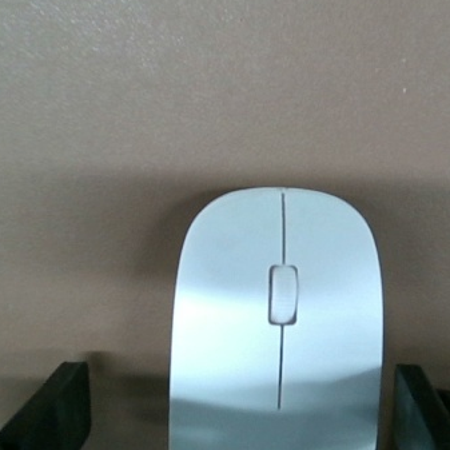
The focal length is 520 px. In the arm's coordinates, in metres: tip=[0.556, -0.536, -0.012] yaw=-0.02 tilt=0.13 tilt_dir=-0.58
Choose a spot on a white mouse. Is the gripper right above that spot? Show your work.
White mouse: at (279, 334)
Spot straight below the gripper: (242, 376)
Error right in the picture ≈ 0.008 m
Error up in the picture ≈ 0.025 m
Picture right, in the arm's axes = (cos(yaw), sin(yaw)) = (cos(-0.02), sin(-0.02)) = (1.000, -0.020)
Picture up, in the arm's axes = (-sin(yaw), cos(yaw)) = (0.020, 1.000)
Move = error right × picture right + error up × picture up = 0.008 × (1.000, -0.020) + 0.025 × (0.020, 1.000) = (0.009, 0.025) m
Goal = tip + move = (0.556, -0.536) + (0.009, 0.025) = (0.565, -0.511) m
Distance to move = √(0.009² + 0.025²) = 0.027 m
Lined up (within 0.02 m)? 0.027 ≥ 0.02, so no
